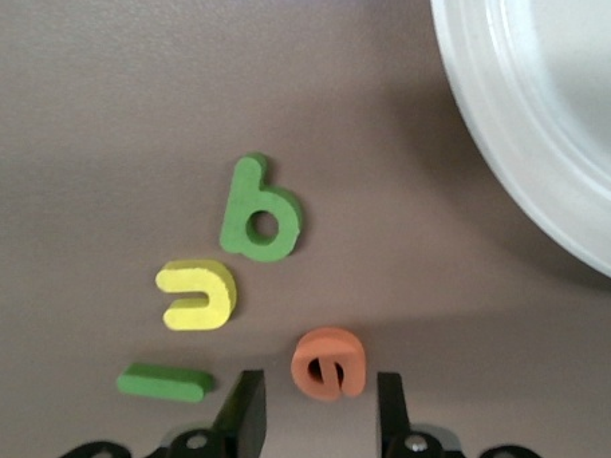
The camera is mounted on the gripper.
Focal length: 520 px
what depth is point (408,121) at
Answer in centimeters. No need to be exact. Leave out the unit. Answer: 15
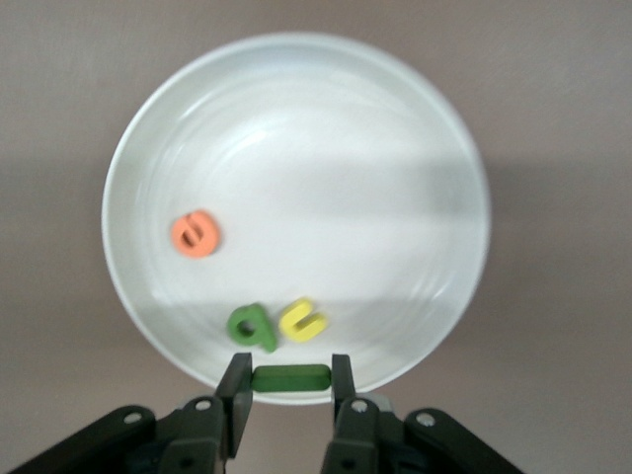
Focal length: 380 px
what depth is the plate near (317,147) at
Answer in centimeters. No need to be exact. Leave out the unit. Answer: 20
